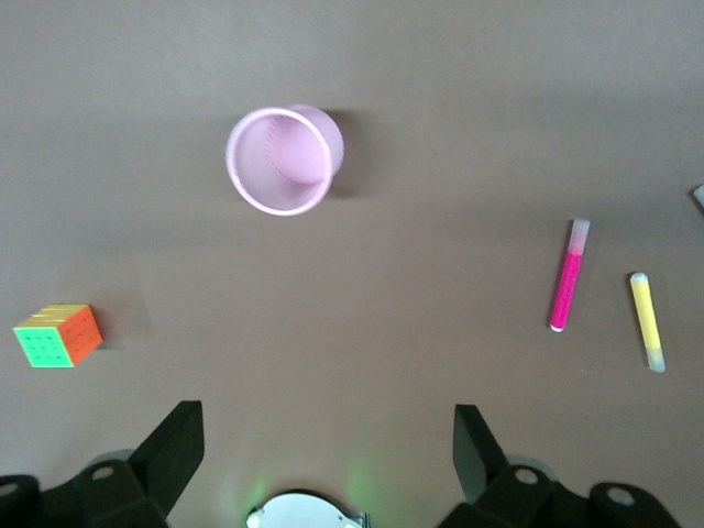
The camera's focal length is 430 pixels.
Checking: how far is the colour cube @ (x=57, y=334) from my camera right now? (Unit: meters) Roughly 0.515 meters.
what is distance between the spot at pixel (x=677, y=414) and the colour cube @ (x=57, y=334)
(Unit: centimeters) I'd say 77.3 centimeters.
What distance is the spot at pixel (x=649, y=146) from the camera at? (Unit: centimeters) Approximately 40.9 centimeters.
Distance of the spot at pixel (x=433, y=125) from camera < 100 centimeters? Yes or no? yes
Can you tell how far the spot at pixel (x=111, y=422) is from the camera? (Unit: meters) Estimated at 0.654 meters.
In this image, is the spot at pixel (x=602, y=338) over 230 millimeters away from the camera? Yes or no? yes
